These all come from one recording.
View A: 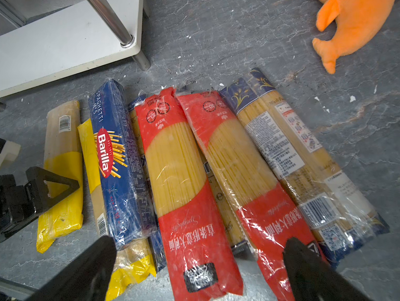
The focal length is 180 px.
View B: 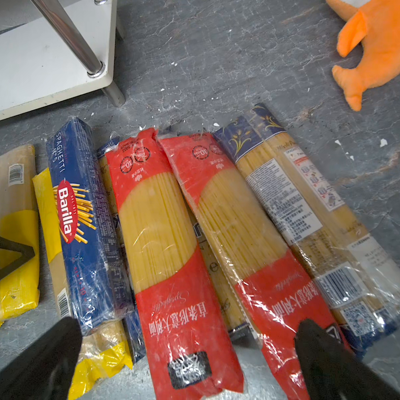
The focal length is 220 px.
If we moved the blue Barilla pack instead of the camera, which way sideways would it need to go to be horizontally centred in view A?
right
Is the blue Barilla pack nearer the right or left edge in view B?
left
